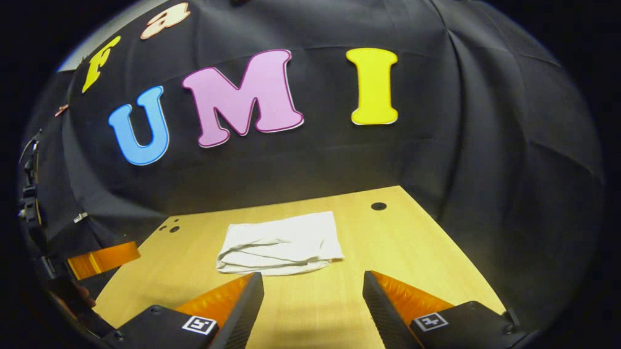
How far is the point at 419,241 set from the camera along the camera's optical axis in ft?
1.476

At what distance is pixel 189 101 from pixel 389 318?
751 mm

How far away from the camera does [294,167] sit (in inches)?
27.97

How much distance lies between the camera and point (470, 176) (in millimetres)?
559

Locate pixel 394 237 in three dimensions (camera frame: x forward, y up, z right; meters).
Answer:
(0.490, -0.194, 0.234)

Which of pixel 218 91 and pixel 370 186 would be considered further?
pixel 370 186

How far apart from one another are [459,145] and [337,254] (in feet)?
2.031

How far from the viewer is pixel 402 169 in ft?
2.405

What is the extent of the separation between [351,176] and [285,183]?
0.250 meters

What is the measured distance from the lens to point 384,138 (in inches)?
26.19

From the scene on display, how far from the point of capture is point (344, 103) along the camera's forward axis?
59.8cm

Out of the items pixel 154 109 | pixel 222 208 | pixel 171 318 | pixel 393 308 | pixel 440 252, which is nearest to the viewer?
pixel 171 318

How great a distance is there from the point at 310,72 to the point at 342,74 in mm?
102

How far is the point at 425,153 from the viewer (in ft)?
2.221

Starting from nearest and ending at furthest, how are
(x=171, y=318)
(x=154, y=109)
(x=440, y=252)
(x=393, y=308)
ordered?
(x=171, y=318)
(x=393, y=308)
(x=440, y=252)
(x=154, y=109)

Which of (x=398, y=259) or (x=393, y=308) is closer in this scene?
(x=393, y=308)

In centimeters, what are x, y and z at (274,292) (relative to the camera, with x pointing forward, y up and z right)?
(37.3, -30.2, -8.1)

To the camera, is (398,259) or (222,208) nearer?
(398,259)

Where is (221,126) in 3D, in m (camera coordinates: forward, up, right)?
(0.608, 0.189, -0.296)

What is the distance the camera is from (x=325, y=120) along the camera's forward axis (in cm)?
62.7

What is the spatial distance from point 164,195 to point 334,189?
74.9cm

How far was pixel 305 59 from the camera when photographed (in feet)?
1.704
